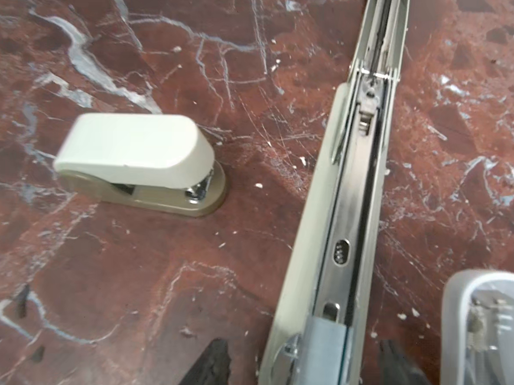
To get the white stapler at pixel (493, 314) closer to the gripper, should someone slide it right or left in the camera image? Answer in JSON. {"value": "left"}
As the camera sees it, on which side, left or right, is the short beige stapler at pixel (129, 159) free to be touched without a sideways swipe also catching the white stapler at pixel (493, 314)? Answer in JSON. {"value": "left"}
